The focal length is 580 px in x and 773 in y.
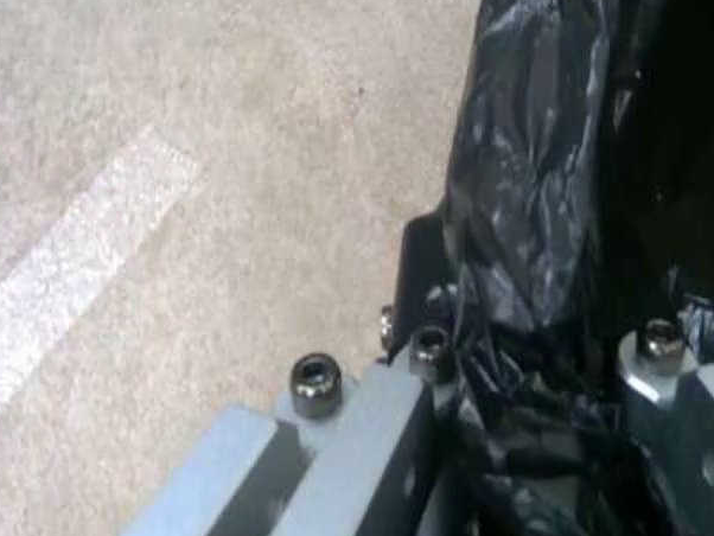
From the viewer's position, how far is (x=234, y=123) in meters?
0.333

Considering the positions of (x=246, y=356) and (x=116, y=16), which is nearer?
(x=246, y=356)

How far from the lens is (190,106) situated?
338 mm

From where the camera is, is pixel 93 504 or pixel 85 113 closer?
pixel 93 504

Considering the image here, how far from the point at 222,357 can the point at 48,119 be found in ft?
0.478

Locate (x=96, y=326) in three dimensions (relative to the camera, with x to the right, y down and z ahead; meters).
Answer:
(-0.129, 0.021, 0.313)

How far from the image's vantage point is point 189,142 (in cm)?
33.3

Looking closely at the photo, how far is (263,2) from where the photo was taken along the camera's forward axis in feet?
1.148

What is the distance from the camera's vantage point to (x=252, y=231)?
0.318m

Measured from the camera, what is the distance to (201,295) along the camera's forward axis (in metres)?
0.312

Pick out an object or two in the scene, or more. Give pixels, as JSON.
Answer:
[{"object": "black bag", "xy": [534, 176]}]

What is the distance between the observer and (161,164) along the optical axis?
331mm

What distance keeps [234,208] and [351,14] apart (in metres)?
0.110

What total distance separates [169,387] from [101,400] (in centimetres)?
3.2

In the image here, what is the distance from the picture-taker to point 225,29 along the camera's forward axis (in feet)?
1.142

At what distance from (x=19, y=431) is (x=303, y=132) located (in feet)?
0.573

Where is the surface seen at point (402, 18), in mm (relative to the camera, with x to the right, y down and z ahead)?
(27, -111, 340)
